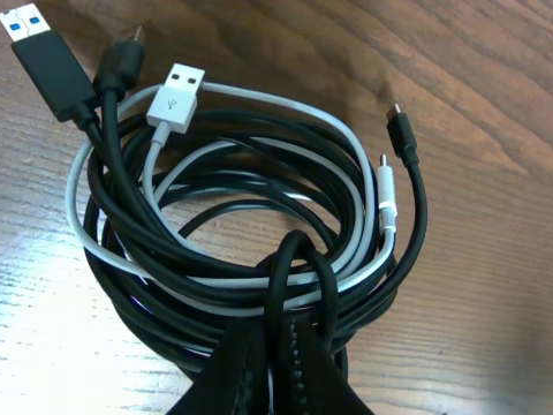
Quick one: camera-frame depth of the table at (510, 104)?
21.9cm
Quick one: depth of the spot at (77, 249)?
15.9cm
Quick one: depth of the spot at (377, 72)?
18.5cm
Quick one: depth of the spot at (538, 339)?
29.0cm
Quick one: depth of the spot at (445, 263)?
23.4cm
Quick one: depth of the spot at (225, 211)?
17.0cm
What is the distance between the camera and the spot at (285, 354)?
7.9cm
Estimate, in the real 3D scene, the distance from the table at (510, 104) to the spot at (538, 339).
19.0cm
